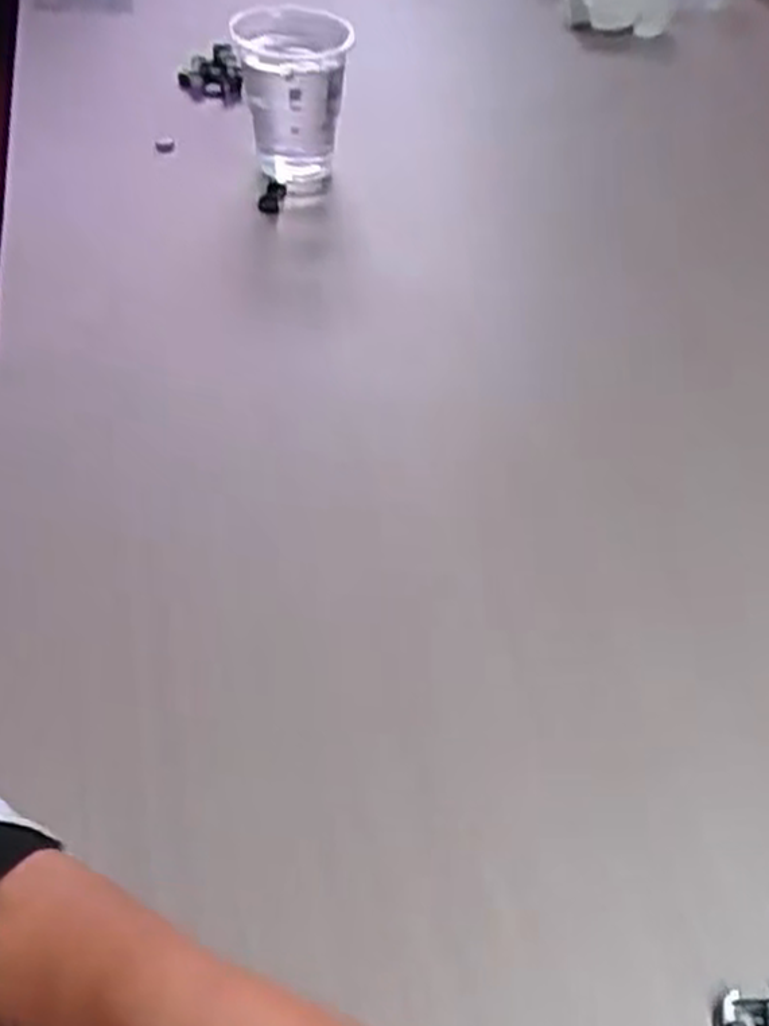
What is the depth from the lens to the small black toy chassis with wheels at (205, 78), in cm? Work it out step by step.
Opposite edges: (176, 75), (241, 75)
Actual span parallel to the image plane ≈ 4.1 cm
Span in the image = 241 − 176 = 65 px
Focal length ≈ 1040 px
Distance from the camera = focal length × actual span / span in the image = 1040 × 4.1 / 65 = 65.6 cm
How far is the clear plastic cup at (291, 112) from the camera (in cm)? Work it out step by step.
Opposite edges: (291, 5), (291, 196)
Actual span parallel to the image plane ≈ 11.0 cm
Span in the image = 196 − 5 = 191 px
Distance from the camera = focal length × actual span / span in the image = 1040 × 11.0 / 191 = 59.9 cm
